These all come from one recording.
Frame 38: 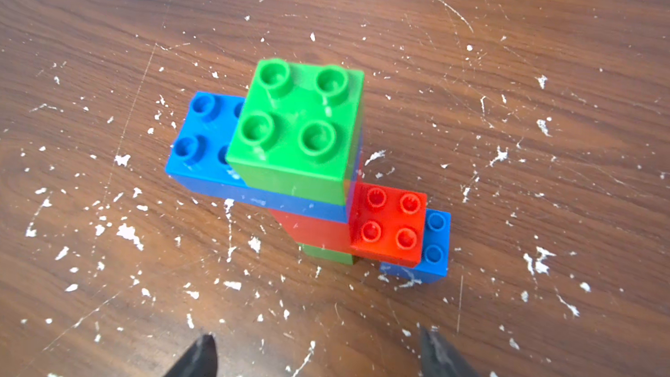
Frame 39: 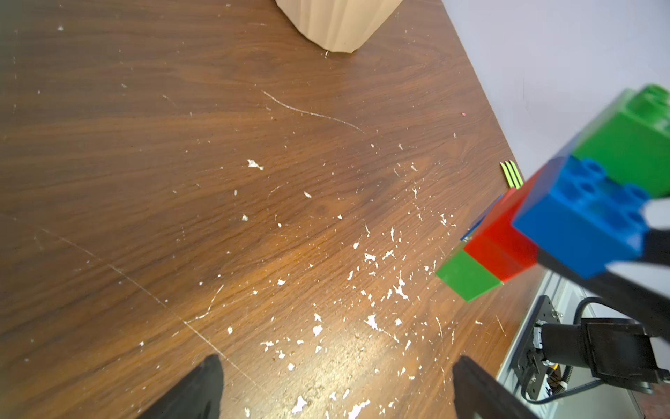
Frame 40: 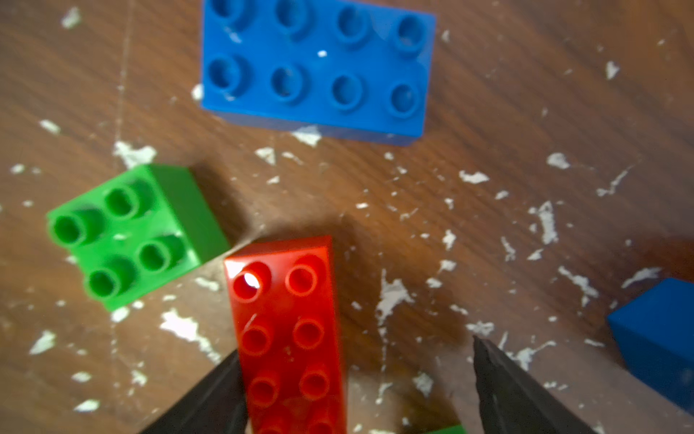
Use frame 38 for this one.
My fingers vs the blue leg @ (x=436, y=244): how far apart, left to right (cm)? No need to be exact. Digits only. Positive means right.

6

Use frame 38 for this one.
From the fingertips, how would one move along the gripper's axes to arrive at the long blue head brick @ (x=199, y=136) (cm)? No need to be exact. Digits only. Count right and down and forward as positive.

-4, -5, 4

